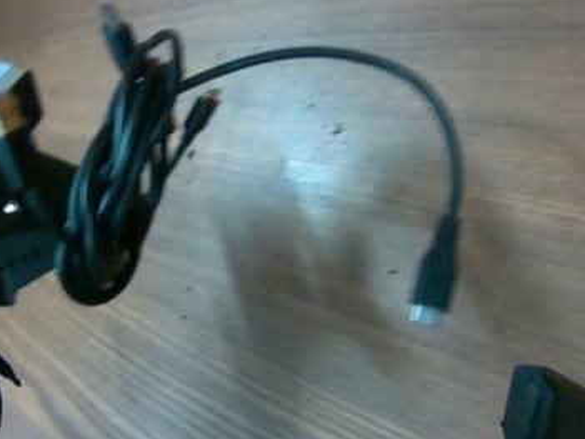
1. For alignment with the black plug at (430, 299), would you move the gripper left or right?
Right.
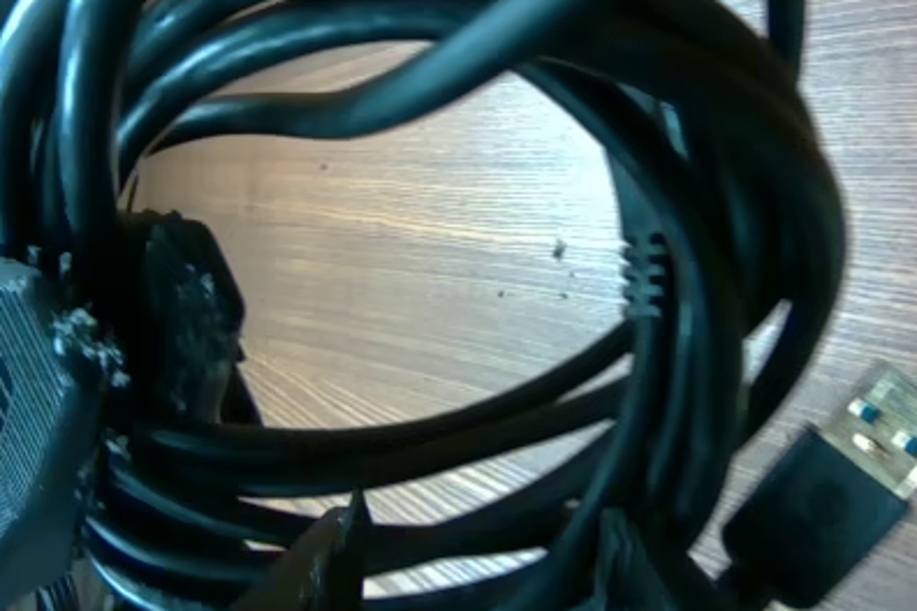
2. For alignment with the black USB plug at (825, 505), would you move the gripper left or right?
Right.
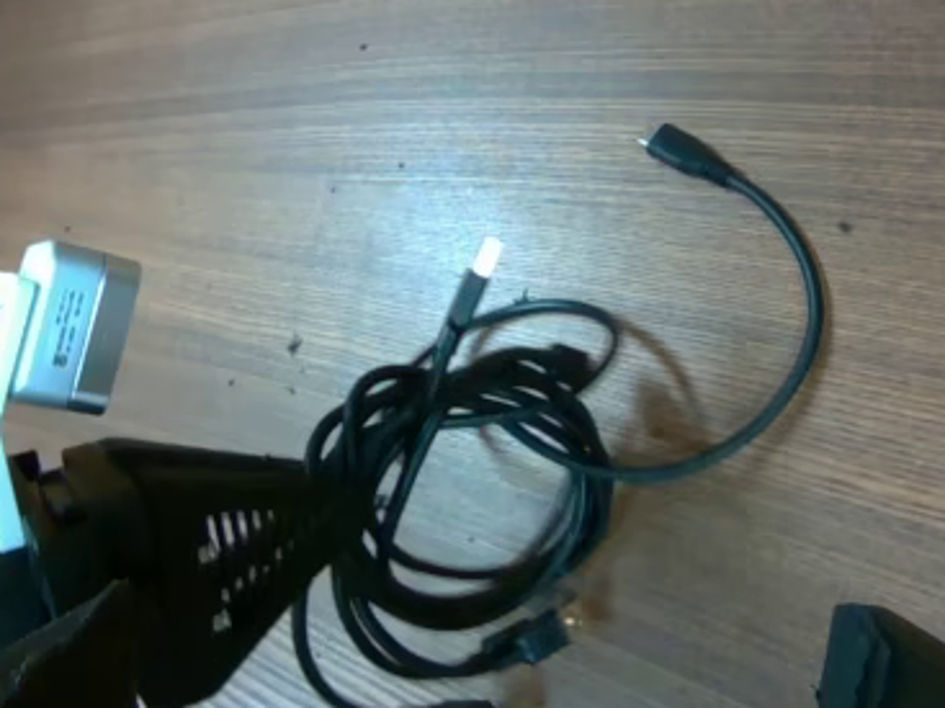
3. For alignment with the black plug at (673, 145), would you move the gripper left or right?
Right.
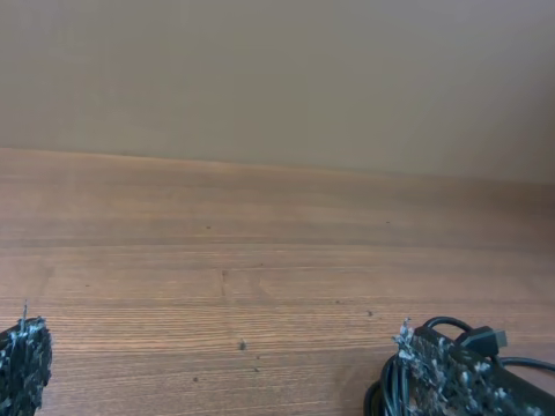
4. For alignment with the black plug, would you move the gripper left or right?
Right.
